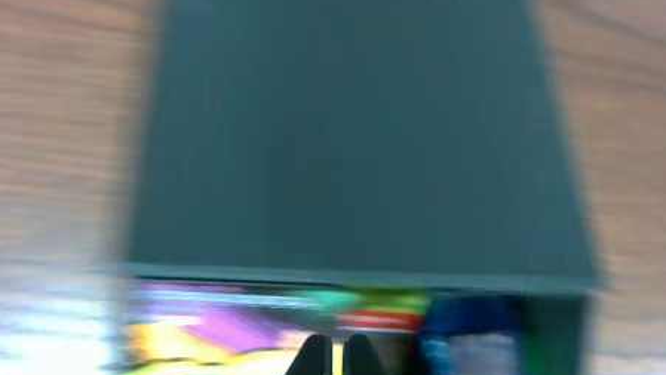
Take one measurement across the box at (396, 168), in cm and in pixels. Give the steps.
Real size ≈ 19.0 cm
Endpoints: (146, 134), (577, 194)
Size in the image = √((577 - 146)² + (194 - 134)²) = 435 px
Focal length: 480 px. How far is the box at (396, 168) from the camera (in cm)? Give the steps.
Depth = focal length × real size / size in the image = 480 × 19.0 / 435 = 21.0 cm
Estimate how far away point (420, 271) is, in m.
0.191
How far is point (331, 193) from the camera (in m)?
0.193
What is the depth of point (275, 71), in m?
0.207
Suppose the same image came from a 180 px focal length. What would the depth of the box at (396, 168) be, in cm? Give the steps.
Depth = focal length × real size / size in the image = 180 × 19.0 / 435 = 7.9 cm
